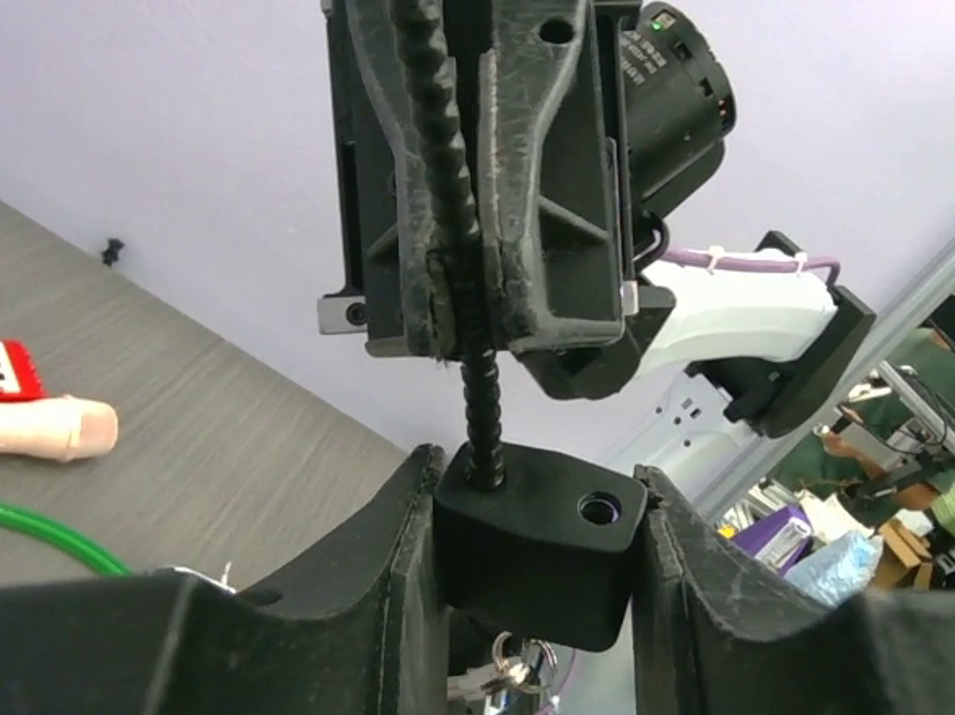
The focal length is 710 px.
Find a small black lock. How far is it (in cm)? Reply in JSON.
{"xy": [532, 537], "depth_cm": 10.7}
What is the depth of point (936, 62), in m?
0.684
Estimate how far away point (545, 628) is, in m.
0.119
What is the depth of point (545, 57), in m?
0.131
